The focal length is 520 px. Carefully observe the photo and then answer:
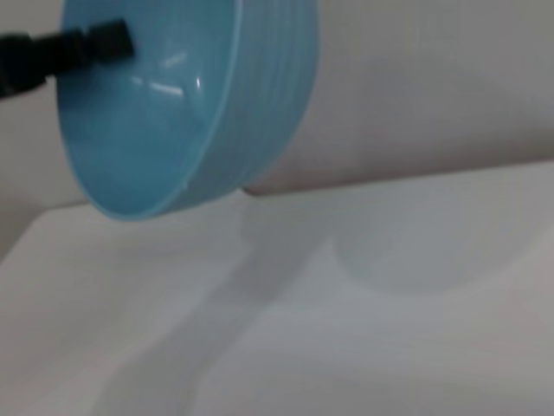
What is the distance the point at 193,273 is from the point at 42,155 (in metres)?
0.28

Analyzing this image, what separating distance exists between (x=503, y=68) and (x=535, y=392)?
20.2cm

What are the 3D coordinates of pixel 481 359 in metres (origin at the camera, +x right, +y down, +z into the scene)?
(0.103, 0.078, 0.275)

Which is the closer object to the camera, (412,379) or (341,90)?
(412,379)

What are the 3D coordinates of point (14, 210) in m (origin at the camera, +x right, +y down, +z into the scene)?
(-0.385, 0.001, 0.758)

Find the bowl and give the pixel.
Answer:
[156, 120]

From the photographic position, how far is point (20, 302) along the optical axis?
1.987 ft

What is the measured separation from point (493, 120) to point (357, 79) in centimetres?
10.1

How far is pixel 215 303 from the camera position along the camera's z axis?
0.42 meters

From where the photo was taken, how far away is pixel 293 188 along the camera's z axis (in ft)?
1.64

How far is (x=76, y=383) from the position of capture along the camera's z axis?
0.45 metres

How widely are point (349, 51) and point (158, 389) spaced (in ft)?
0.91

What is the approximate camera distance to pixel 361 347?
1.045ft

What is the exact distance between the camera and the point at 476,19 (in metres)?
0.33

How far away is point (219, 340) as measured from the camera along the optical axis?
38.9 cm

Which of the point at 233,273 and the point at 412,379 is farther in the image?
the point at 233,273

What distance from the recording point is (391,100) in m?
0.39

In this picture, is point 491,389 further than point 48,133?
No
